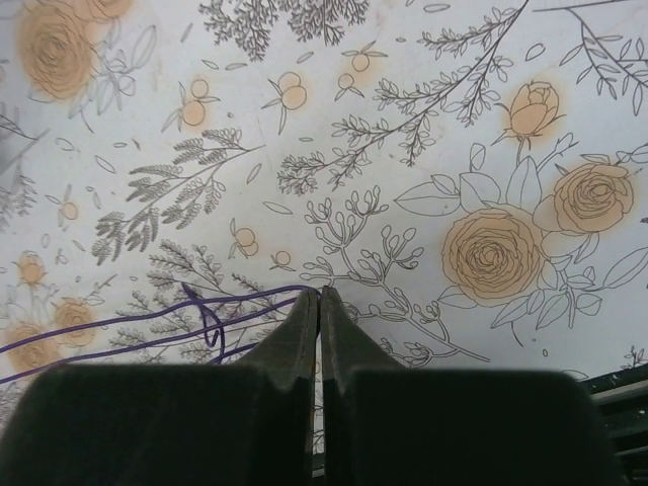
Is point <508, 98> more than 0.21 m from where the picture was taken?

no

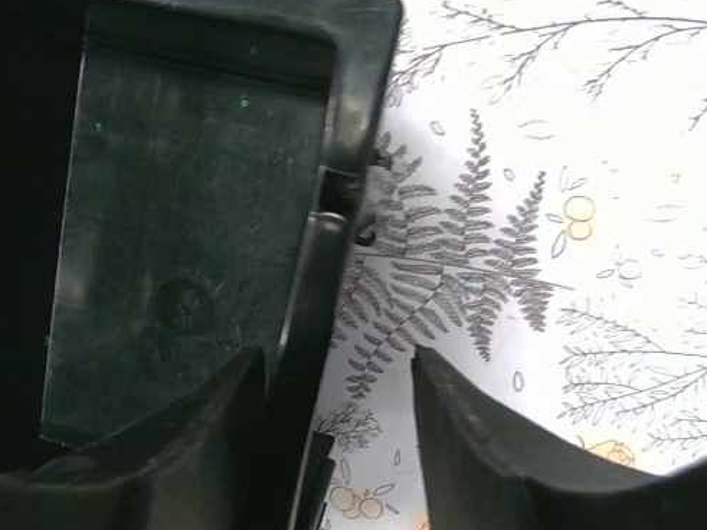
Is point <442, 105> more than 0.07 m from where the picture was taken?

yes

